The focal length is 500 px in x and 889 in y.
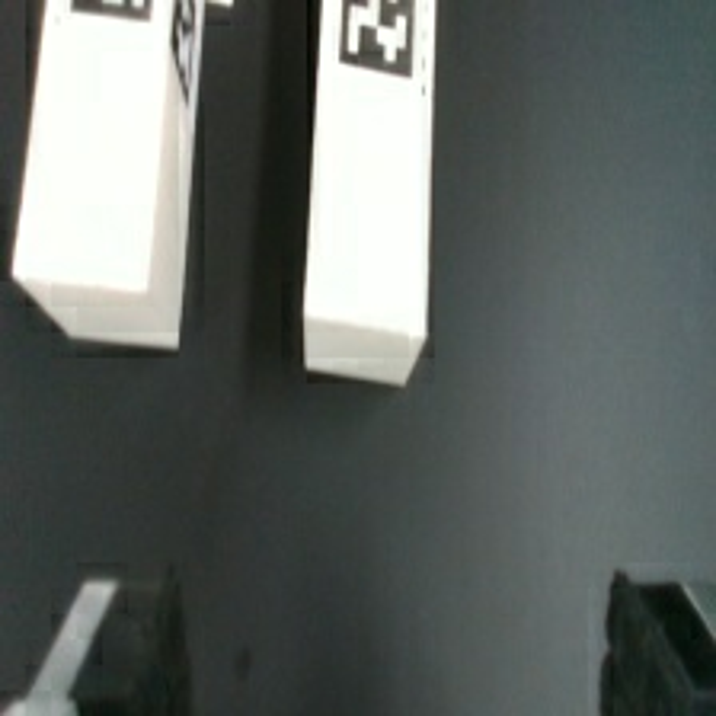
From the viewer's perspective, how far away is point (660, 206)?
0.174 metres

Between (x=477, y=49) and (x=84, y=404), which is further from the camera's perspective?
(x=477, y=49)

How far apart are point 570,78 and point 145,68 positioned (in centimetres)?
13.7

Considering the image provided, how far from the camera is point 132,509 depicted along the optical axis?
0.465ft

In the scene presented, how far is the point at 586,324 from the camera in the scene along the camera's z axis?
165mm

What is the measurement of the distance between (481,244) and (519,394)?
3.0 cm

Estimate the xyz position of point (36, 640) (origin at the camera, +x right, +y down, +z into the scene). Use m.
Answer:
(-0.087, 0.043, 0.135)

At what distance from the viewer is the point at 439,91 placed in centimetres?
17.1

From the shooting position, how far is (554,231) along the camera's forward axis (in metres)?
0.168

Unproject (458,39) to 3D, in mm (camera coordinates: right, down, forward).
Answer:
(33, -60, 174)

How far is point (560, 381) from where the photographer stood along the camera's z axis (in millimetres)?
161

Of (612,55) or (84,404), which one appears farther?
(612,55)

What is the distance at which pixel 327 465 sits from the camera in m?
0.149

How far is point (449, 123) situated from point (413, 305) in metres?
0.058

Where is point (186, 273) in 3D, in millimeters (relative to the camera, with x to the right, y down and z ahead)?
(-53, -13, 153)

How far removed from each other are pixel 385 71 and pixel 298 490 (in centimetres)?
7.0

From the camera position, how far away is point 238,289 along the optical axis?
15.4 cm

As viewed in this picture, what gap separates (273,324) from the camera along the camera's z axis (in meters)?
0.154

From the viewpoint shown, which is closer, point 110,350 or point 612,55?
point 110,350

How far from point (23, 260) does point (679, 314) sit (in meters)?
0.192

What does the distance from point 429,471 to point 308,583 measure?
0.040 m
